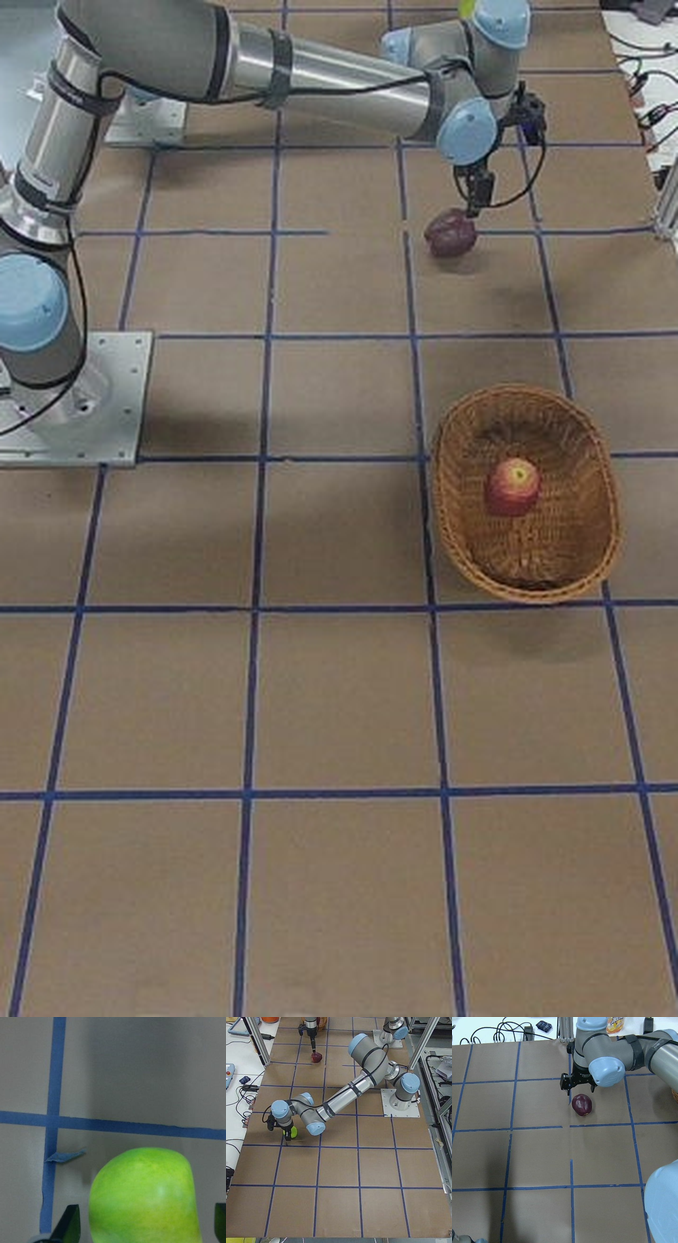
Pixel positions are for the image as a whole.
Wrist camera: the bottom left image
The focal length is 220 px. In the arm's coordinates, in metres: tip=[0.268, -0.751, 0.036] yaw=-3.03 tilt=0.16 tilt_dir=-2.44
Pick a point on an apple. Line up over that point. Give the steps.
Apple: at (144, 1197)
Spot straight below the gripper: (145, 1208)
Offset right in the picture ≈ -0.008 m
Offset up in the picture ≈ 0.020 m
Picture right, in the arm's axes = (cos(yaw), sin(yaw)) = (cos(-3.03), sin(-3.03)) = (-0.994, -0.111)
Picture up, in the arm's axes = (-sin(yaw), cos(yaw)) = (0.111, -0.994)
Move = offset right × picture right + offset up × picture up = -0.008 × (-0.994, -0.111) + 0.020 × (0.111, -0.994) = (0.010, -0.019) m
Goal = tip + move = (0.268, -0.751) + (0.010, -0.019) = (0.278, -0.770) m
Distance to move = √(0.010² + (-0.019)²) = 0.021 m
Already lined up (within 0.02 m)? 0.021 ≥ 0.02, so no
